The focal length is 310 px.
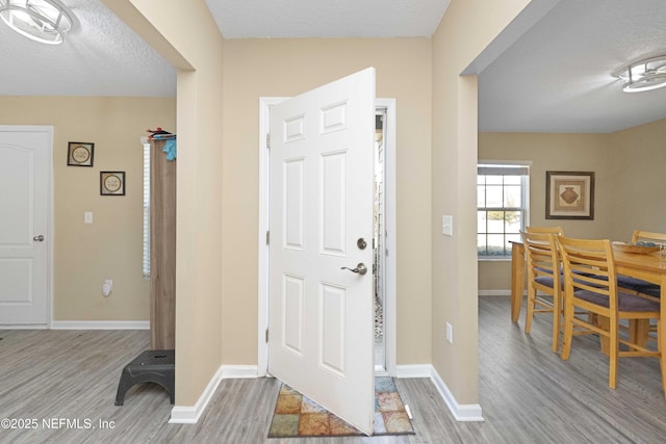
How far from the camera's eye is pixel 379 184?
167 inches

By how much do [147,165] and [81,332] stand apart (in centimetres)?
187

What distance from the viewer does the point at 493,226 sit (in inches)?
193

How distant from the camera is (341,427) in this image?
1782mm

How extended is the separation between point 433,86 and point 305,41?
1028 millimetres

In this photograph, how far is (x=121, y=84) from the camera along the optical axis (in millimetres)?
3043

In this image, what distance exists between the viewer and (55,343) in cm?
298

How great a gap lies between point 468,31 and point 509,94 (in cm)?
188

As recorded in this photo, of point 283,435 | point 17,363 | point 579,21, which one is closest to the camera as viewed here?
point 283,435

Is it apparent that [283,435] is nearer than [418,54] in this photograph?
Yes

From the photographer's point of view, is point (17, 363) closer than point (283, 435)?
No

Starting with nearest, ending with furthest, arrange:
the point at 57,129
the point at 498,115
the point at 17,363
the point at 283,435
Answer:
1. the point at 283,435
2. the point at 17,363
3. the point at 57,129
4. the point at 498,115

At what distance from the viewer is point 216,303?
2.26 meters

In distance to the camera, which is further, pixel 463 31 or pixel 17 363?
pixel 17 363

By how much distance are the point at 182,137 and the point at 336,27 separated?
4.38 ft

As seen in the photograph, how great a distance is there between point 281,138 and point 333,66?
710 millimetres

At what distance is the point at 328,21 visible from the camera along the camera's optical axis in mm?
2176

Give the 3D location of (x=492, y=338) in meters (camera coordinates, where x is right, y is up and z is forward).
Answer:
(1.58, -1.15, 3.10)

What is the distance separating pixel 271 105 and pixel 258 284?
1.36 m

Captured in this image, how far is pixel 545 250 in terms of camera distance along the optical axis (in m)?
3.09

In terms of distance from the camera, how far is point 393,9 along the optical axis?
2062 millimetres

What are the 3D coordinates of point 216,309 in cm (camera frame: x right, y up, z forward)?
(-84, -63, 226)

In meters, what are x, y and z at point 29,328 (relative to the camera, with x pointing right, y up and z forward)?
(-3.23, -1.13, 3.34)
